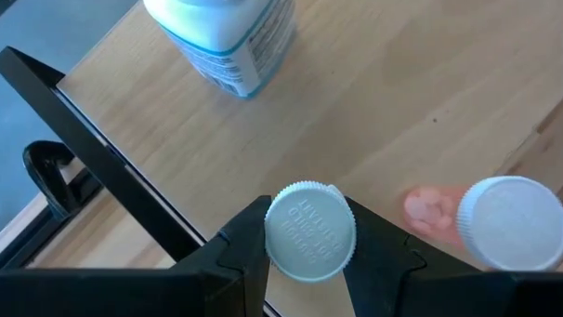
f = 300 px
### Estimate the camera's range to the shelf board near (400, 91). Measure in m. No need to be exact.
0.15

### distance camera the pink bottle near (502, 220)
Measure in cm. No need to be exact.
8

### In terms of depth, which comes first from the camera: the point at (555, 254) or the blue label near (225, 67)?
point at (555, 254)

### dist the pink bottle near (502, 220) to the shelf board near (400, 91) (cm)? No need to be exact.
9

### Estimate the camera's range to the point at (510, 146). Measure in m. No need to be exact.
0.14

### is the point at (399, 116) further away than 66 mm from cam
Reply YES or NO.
YES

